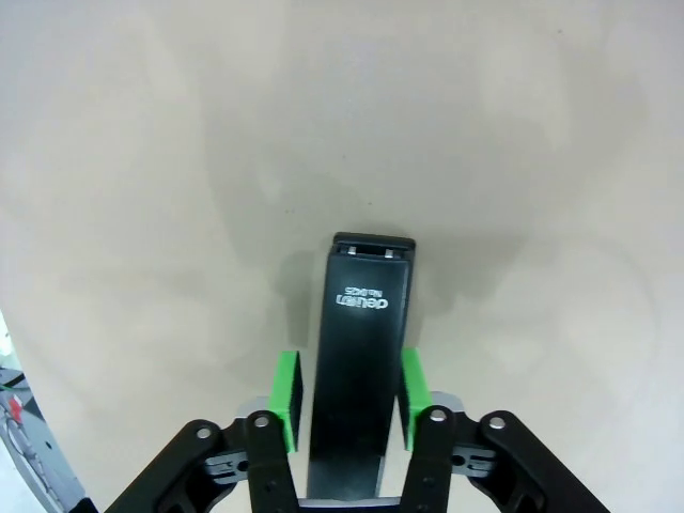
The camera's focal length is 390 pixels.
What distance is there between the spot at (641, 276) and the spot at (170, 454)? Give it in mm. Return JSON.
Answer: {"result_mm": 193}
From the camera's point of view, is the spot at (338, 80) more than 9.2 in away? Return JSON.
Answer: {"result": false}
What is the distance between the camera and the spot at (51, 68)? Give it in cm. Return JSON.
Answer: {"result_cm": 15.5}
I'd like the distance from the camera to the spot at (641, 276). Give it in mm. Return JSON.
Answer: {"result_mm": 139}
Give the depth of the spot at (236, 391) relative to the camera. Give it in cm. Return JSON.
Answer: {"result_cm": 18.6}
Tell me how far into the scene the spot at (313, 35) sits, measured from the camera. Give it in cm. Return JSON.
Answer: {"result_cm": 13.6}
